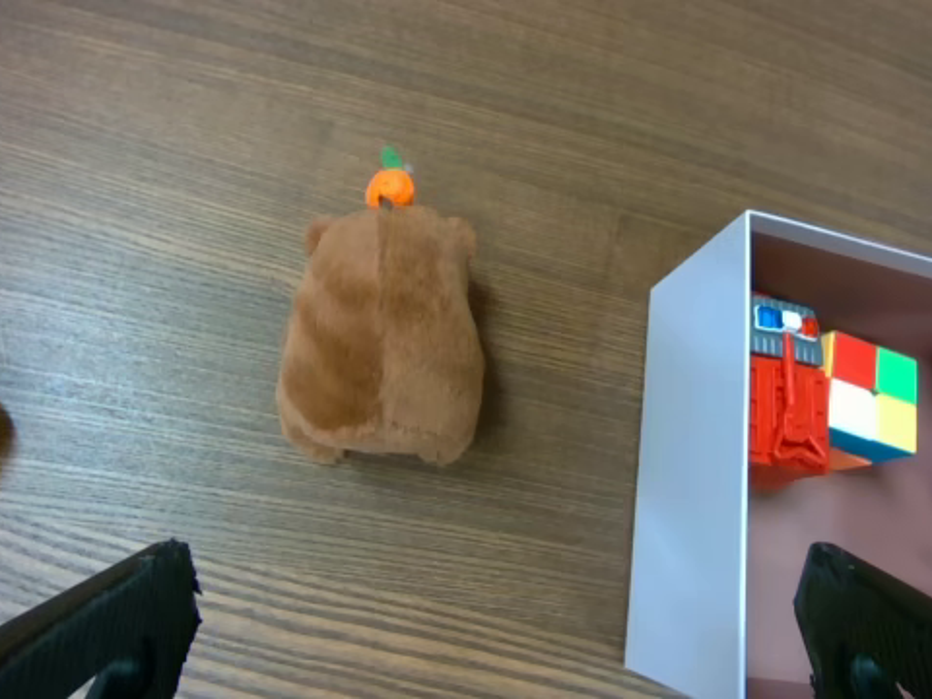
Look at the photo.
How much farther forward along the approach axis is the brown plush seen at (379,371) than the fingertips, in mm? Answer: around 121 mm
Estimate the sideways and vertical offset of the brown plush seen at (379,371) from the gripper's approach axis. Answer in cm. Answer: left: 4.1 cm, down: 3.0 cm
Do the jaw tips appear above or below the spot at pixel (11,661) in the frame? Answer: above
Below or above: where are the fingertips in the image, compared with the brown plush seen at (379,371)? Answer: below
